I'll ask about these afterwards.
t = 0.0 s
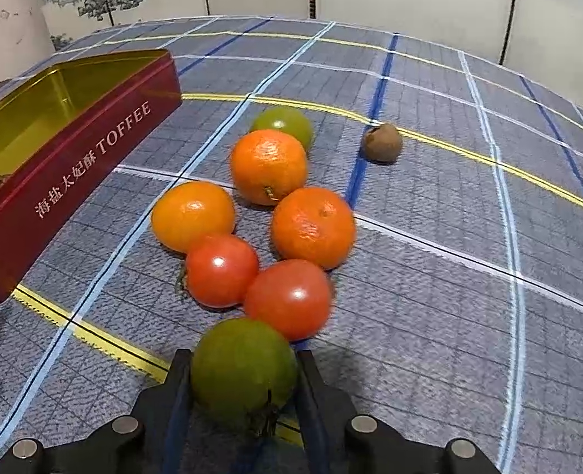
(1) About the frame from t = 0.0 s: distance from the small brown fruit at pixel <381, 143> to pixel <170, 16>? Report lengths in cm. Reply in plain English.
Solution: I get 130 centimeters.
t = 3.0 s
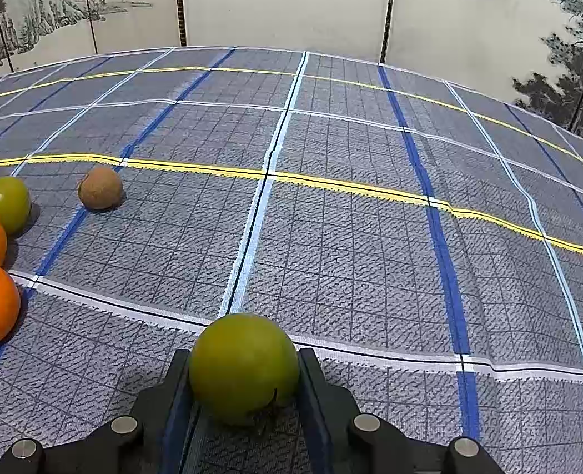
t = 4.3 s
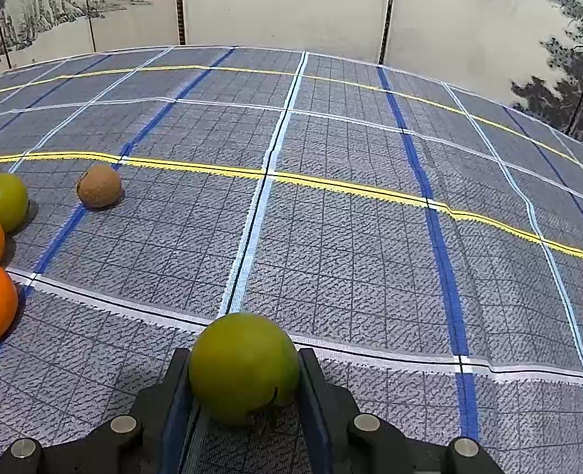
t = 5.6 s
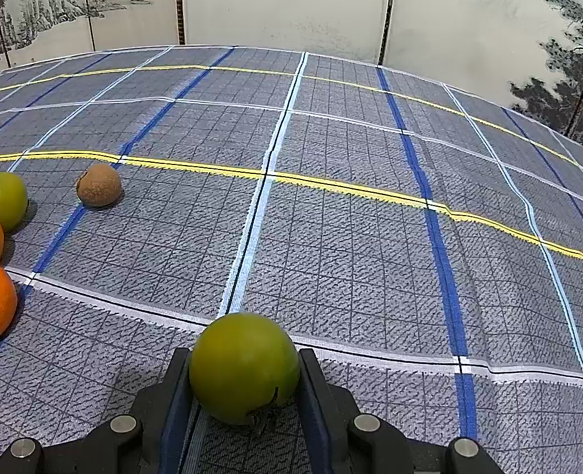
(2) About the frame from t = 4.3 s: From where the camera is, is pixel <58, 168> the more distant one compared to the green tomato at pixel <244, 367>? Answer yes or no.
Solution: Yes.
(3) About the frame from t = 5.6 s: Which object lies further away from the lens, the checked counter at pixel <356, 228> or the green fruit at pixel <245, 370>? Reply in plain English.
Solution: The more distant is the checked counter.
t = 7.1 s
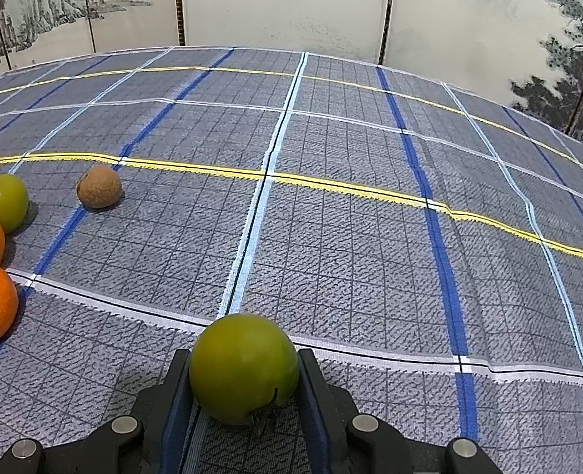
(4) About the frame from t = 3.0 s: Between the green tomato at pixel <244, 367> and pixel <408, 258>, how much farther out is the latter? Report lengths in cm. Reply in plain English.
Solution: Roughly 8 centimeters farther from the camera.
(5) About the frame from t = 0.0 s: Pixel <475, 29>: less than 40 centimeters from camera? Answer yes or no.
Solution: No.
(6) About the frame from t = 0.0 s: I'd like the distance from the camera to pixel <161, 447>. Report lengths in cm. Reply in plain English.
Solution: Looks like 6 centimeters.
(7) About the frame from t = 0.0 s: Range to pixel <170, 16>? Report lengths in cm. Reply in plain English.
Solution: Pixel <170, 16> sits about 108 centimeters away.
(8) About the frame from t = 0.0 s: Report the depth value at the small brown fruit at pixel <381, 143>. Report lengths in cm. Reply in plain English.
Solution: The small brown fruit at pixel <381, 143> sits about 20 centimeters away.
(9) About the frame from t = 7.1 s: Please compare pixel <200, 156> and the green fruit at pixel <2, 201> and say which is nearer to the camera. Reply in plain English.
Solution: The nearer one is the green fruit at pixel <2, 201>.
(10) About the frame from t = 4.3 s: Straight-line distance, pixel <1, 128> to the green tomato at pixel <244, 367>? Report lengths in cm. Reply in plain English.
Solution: My estimate is 39 centimeters.
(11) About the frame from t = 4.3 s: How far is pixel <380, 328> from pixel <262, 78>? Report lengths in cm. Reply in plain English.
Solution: I'd say 31 centimeters.
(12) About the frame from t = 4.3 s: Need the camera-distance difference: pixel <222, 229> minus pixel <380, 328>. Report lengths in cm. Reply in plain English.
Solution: My estimate is 3 centimeters.
